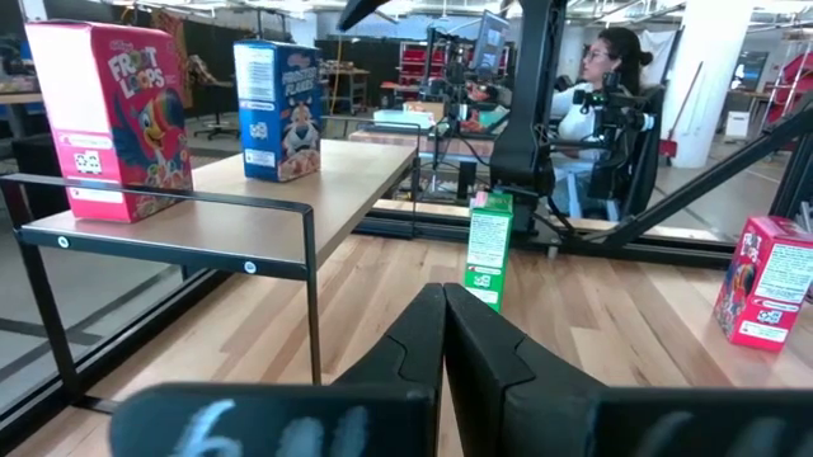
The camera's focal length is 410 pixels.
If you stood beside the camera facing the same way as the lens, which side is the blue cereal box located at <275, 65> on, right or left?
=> Left.
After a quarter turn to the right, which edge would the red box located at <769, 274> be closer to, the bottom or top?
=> Bottom.
